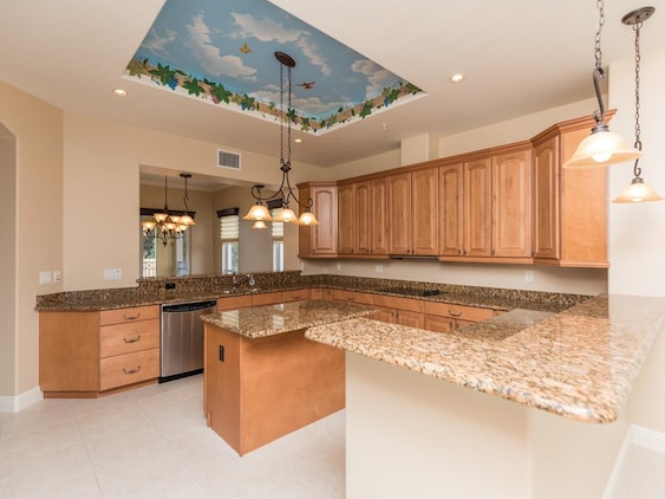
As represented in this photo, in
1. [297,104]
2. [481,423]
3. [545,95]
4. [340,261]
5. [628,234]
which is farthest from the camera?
[340,261]

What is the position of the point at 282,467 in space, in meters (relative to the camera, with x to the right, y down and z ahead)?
(-0.31, 1.37, 2.08)

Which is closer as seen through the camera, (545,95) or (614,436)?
(614,436)

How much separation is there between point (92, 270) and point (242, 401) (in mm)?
2468

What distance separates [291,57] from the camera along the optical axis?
2768 millimetres

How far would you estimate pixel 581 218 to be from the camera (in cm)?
257

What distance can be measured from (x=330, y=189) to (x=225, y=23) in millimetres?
2801

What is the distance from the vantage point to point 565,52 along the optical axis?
7.56ft

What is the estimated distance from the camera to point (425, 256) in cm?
388

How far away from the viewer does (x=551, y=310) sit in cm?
307

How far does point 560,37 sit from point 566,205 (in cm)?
121

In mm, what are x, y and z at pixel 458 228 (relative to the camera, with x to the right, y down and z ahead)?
(1374, -224, 3574)

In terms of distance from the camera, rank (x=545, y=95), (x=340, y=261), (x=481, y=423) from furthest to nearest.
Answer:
1. (x=340, y=261)
2. (x=545, y=95)
3. (x=481, y=423)

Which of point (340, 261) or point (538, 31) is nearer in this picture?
point (538, 31)

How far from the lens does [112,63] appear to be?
8.12 feet

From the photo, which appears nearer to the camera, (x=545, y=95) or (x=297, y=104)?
(x=545, y=95)

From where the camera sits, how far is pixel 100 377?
10.2 feet

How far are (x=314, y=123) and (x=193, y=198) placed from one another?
507 cm

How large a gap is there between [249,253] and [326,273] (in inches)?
100

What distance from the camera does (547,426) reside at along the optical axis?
108cm

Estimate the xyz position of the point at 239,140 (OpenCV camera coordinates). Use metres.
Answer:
(-1.18, -1.38, 4.17)

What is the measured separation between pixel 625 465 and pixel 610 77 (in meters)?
2.70

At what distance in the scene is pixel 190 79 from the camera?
306cm
